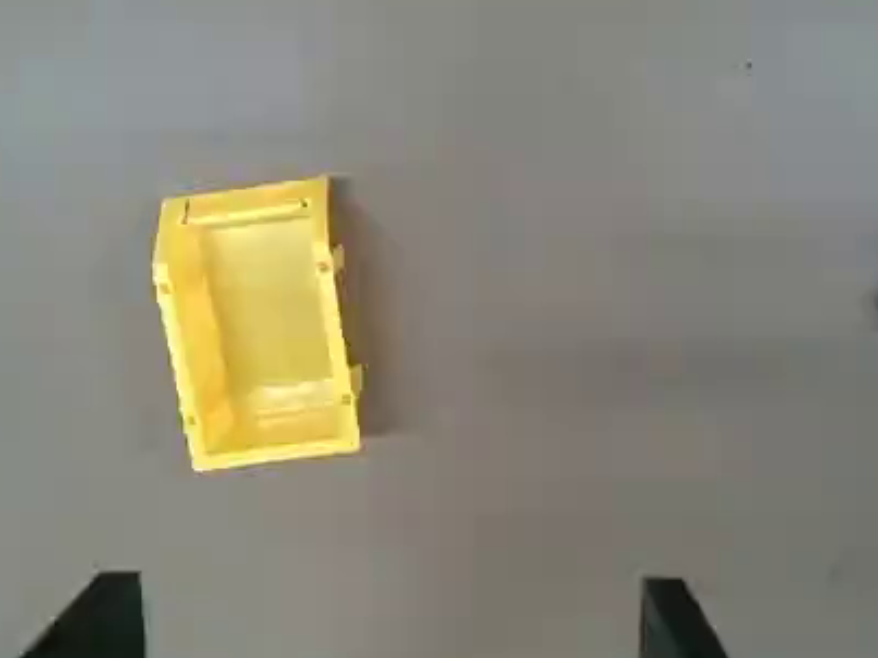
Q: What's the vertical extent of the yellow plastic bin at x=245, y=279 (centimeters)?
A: As it sits, the yellow plastic bin at x=245, y=279 is 7.5 cm tall.
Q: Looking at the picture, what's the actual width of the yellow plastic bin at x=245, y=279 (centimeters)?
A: The span of the yellow plastic bin at x=245, y=279 from edge to edge is 11.6 cm.
